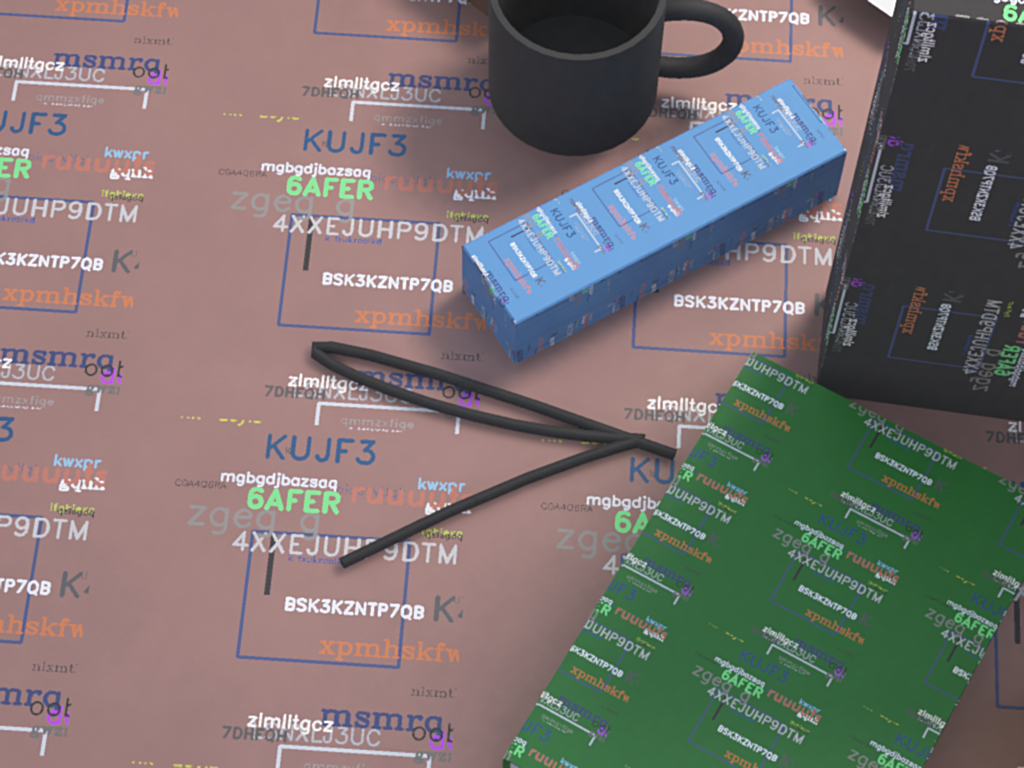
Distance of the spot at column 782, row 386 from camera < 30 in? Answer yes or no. No
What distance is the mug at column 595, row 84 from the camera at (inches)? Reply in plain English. The image puts the mug at column 595, row 84 at a depth of 44.3 in.
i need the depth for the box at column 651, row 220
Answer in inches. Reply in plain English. Relative to the camera, the box at column 651, row 220 sits at a depth of 44.0 in.
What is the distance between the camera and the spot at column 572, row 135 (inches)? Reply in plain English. The image puts the spot at column 572, row 135 at a depth of 45.7 in.
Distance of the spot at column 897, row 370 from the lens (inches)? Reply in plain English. The distance from the camera to the spot at column 897, row 370 is 42.9 in.
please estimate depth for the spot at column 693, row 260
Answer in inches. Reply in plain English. The spot at column 693, row 260 lies at roughly 44.9 in from the camera.
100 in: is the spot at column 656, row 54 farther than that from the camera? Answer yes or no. No
